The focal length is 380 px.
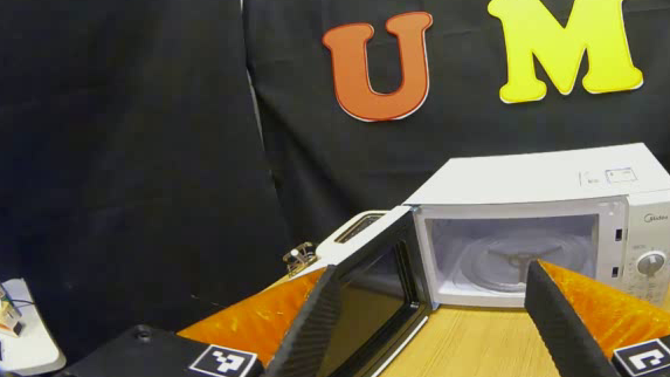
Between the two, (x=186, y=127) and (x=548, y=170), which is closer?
(x=548, y=170)

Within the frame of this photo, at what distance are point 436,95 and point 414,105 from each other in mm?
64

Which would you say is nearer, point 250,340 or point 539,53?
point 250,340

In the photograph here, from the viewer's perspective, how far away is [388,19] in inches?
33.13

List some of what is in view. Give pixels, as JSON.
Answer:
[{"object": "microwave", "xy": [548, 221]}]

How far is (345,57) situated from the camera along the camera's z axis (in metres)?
0.924

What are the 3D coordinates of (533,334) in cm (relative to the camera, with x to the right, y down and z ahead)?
(27.8, 27.5, 48.4)

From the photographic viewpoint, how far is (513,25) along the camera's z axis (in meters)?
0.700

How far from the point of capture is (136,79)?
2.892ft

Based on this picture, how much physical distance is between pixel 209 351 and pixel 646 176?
0.547 m

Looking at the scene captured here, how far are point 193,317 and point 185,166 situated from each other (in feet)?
1.716

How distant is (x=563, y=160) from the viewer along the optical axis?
1.786 ft

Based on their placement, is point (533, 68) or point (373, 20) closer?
point (533, 68)

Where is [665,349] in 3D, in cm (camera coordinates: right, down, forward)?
(7.4, 5.4, 5.9)

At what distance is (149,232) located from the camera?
3.182 ft

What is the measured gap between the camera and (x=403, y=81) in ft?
2.864

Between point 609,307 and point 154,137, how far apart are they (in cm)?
104.5

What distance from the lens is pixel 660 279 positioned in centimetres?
36.3
